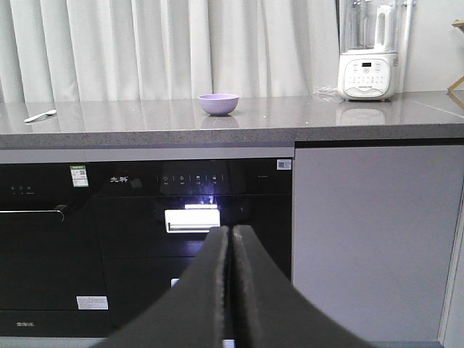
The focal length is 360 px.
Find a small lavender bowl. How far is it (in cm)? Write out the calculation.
Position in the image: (216, 104)
Endpoints: (200, 104), (236, 104)
Size in pixels = 236 − 200 = 36 px
Actual size ≈ 11.4 cm
Distance from the camera = focal length × actual size ÷ size in pixels = 360 × 11.4 ÷ 36 = 114.0 cm
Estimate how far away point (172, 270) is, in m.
1.134
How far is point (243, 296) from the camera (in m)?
0.082
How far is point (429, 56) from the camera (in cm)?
146.6
